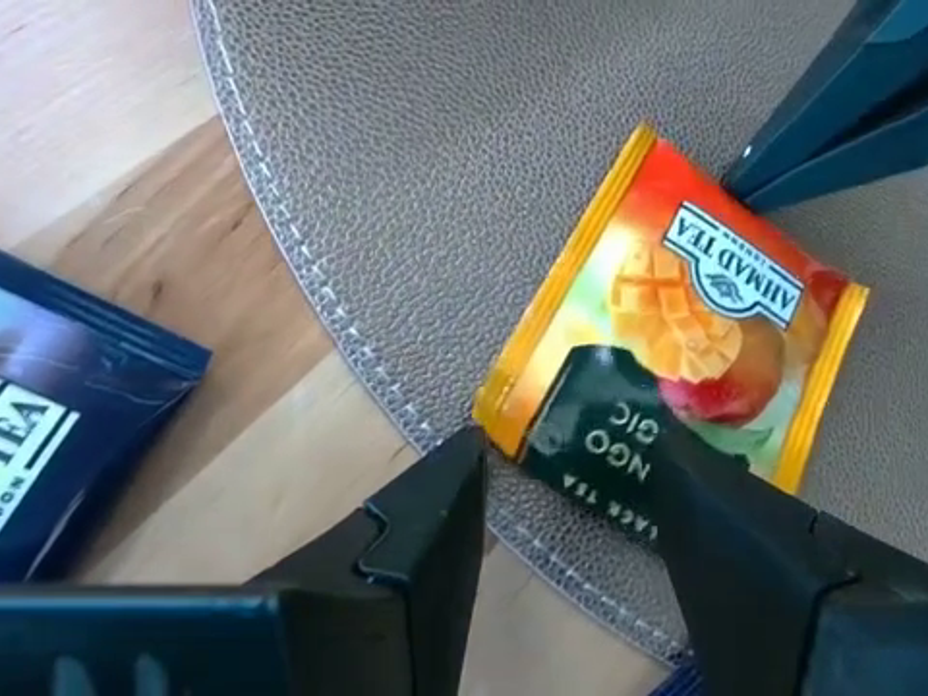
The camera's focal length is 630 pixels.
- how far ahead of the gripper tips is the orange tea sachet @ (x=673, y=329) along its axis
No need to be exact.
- 0.02 m from the fingertips.
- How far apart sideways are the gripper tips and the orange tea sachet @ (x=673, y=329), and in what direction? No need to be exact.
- About 0.02 m right.
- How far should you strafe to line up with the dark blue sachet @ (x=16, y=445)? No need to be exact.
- 0.08 m left to line up with the dark blue sachet @ (x=16, y=445).
